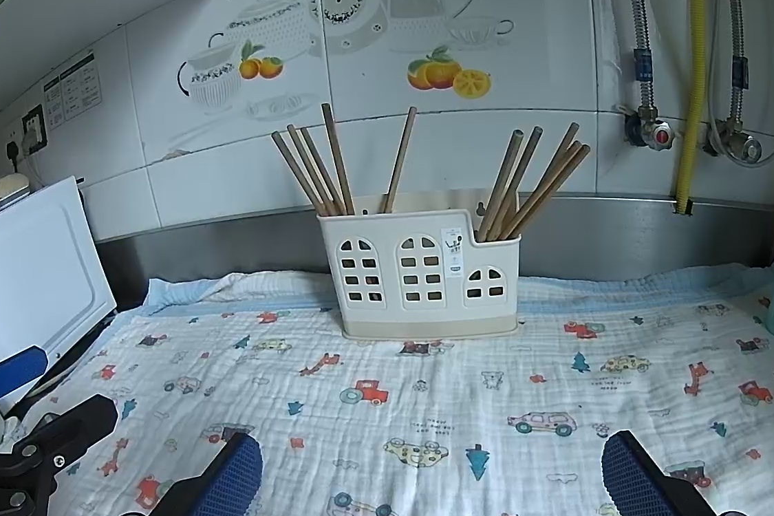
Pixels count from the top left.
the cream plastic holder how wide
About 7.4 inches
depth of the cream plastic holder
About 16.3 inches
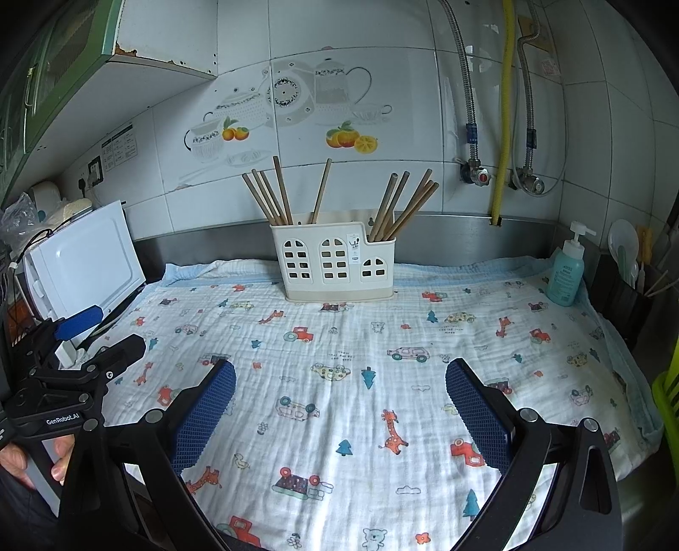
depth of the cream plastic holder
About 16.3 inches
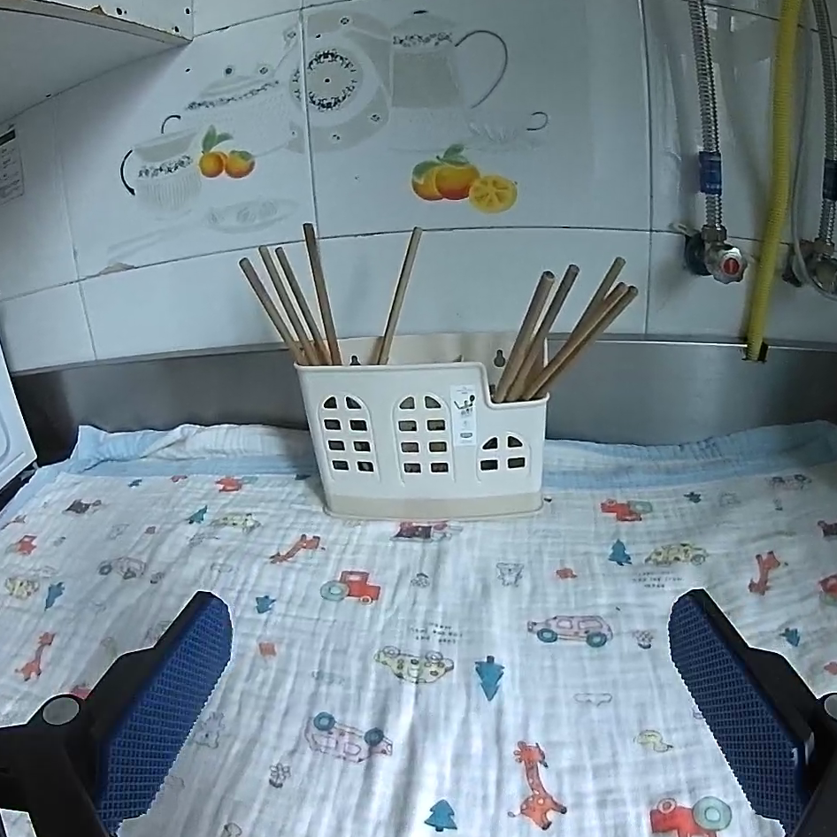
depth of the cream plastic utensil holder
About 16.8 inches
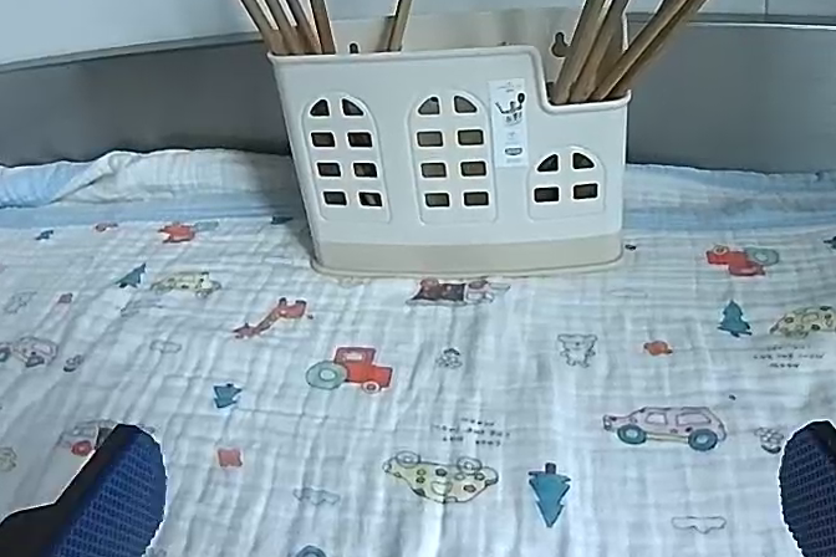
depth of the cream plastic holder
About 16.6 inches
